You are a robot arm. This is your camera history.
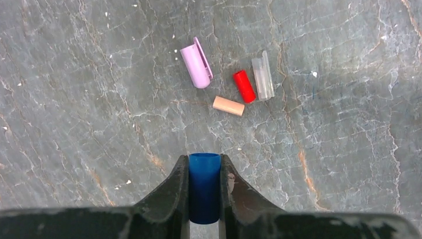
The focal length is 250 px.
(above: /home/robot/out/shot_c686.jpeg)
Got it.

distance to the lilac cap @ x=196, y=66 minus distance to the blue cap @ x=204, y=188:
11.2 cm
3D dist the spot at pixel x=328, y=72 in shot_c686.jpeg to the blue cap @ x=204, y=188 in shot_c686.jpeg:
17.1 cm
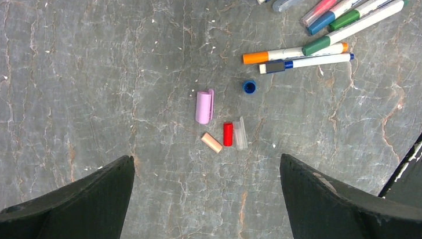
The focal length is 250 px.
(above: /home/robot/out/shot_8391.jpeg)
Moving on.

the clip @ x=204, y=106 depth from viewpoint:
31.7 cm
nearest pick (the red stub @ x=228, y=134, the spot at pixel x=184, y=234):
the red stub @ x=228, y=134
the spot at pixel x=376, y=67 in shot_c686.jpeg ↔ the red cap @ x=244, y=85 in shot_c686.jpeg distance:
11.3 cm
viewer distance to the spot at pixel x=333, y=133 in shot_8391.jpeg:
32.9 cm
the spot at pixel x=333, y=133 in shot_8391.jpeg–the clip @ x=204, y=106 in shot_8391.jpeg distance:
17.3 cm
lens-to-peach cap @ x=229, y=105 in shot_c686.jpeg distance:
24.9 cm
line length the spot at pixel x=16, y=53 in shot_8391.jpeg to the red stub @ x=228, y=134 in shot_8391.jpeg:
31.5 cm
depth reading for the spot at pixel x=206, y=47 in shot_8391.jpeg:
32.1 cm
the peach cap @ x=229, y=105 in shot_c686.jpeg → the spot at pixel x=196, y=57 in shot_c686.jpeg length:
5.7 cm
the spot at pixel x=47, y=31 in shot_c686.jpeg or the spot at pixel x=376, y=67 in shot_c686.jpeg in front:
the spot at pixel x=376, y=67 in shot_c686.jpeg
